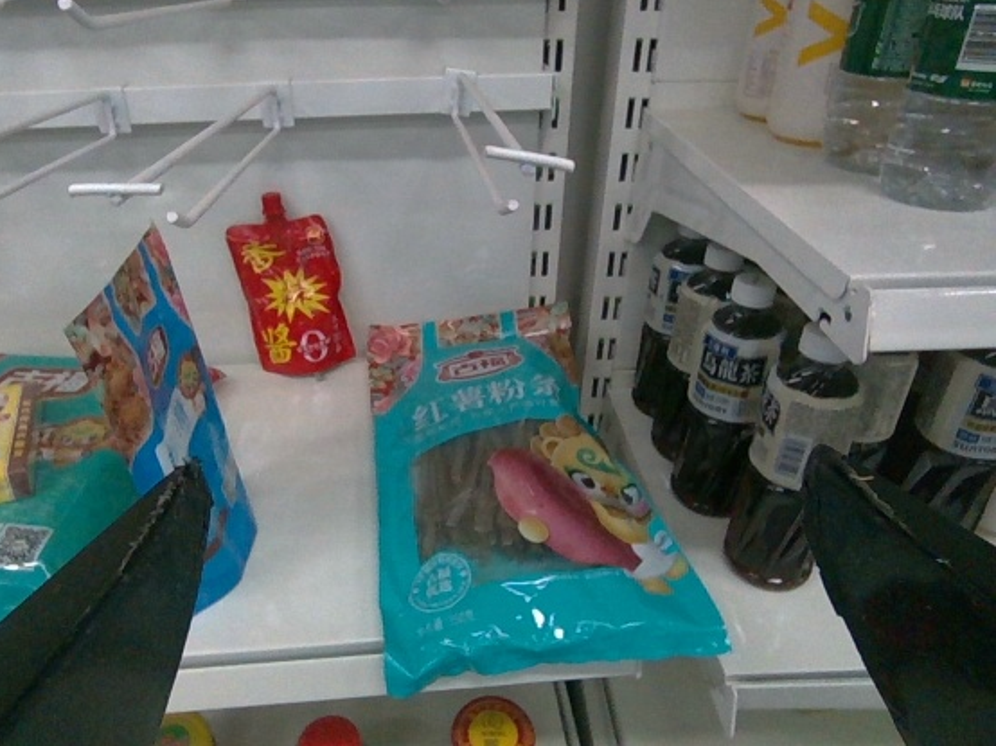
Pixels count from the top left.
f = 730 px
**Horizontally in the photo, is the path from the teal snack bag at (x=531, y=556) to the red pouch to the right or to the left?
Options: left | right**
left

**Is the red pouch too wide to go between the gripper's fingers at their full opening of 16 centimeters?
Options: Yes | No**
No

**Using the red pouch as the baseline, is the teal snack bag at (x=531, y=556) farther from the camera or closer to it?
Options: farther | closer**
closer

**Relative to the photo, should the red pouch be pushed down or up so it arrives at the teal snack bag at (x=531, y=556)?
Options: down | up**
down

